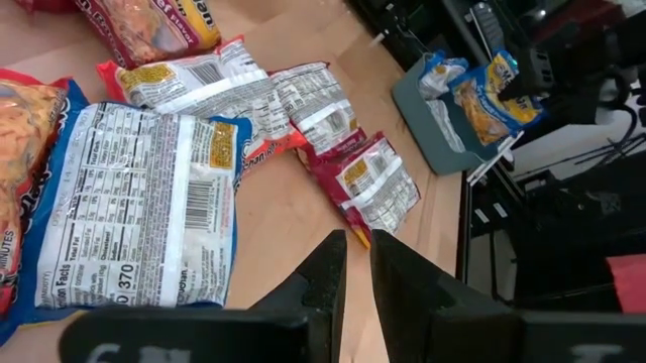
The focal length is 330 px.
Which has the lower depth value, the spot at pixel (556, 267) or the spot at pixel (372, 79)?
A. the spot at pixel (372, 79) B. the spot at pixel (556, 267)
A

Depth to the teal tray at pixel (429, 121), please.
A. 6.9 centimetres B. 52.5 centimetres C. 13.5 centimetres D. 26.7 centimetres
B

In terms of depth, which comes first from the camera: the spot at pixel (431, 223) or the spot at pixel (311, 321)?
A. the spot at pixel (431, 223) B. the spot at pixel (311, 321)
B

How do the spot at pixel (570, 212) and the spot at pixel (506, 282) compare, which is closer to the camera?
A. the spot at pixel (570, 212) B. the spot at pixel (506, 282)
A

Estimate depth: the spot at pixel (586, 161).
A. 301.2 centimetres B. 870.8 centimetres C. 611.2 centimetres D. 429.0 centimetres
A

